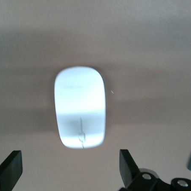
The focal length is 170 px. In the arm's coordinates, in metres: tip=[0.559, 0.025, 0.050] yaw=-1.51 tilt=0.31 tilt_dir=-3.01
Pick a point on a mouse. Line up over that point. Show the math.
Mouse: at (80, 107)
Going straight down, the gripper lands at: (72, 123)
Error right in the image ≈ 0.009 m
Error up in the image ≈ 0.022 m
Image right, in the arm's axes = (cos(yaw), sin(yaw)) = (cos(-1.51), sin(-1.51)) = (0.061, -0.998)
Image up, in the arm's axes = (-sin(yaw), cos(yaw)) = (0.998, 0.061)
Move = error right × image right + error up × image up = 0.009 × (0.061, -0.998) + 0.022 × (0.998, 0.061) = (0.023, -0.008) m
Target = tip + move = (0.559, 0.025) + (0.023, -0.008) = (0.582, 0.017) m
Distance to move = √(0.023² + (-0.008)²) = 0.024 m
Lined up before the move (within 0.02 m)? 0.024 ≥ 0.02, so no
